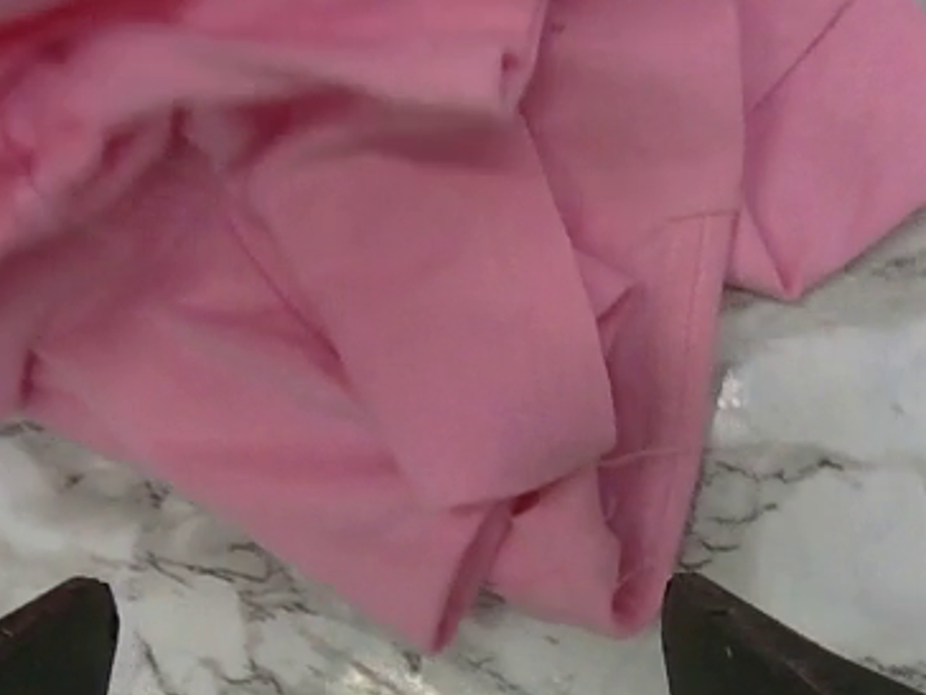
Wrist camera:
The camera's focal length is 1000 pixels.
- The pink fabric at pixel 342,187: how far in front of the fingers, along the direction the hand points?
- About 110mm, forward only.
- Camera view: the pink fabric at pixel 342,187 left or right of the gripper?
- Left, as far as I can tell.
